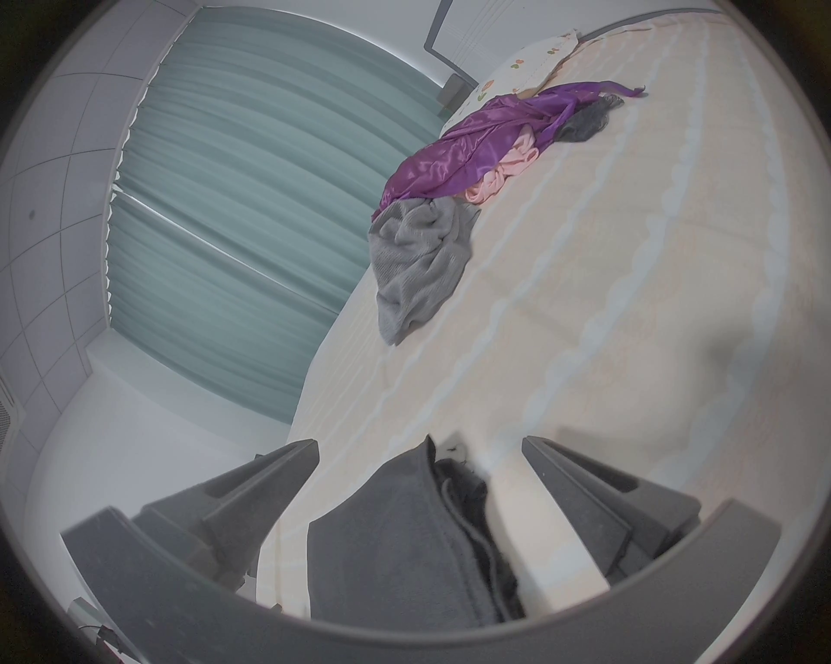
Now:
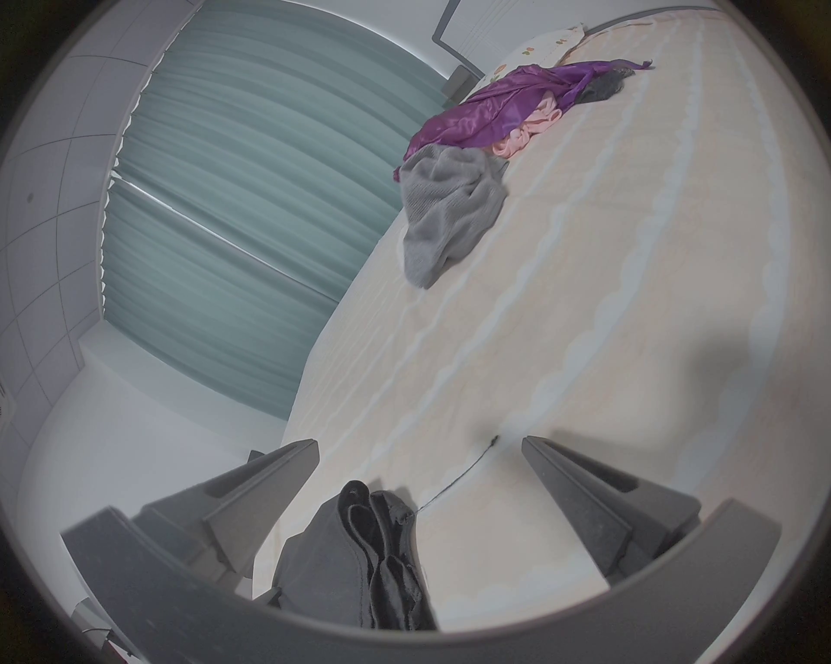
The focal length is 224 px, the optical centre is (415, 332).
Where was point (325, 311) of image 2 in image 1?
[325, 322]
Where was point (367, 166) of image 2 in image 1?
[362, 179]
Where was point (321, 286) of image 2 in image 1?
[320, 298]
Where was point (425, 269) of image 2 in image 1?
[391, 333]
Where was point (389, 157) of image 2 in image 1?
[384, 170]
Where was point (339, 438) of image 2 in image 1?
[326, 466]
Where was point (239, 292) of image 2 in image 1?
[242, 304]
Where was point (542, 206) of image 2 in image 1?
[490, 291]
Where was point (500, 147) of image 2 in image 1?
[474, 192]
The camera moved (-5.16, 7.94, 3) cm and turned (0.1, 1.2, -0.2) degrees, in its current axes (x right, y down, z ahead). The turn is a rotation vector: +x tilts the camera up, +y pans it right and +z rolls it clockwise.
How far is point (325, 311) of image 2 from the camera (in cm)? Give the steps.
Match in image 1: (325, 322)
Lens distortion: small
With the camera's turn undone = (325, 322) rotated by (-0.1, -1.2, 0.2) degrees = (320, 322)
Disparity in y = 322 - 311 = 11 px
Pixels from centre = 322 - 332 = -10 px
Depth = (focal length * move down - pixels from centre * move ahead) / disparity = (224 * 7.94 - (-10) * 3) / 11 = (1778.56 - (-30)) / 11 = 1808.56 / 11 = 164.4 cm
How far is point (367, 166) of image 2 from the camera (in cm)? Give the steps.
Match in image 1: (362, 179)
Lens distortion: too large to triangulate
Estimated depth ~ 116.7 cm
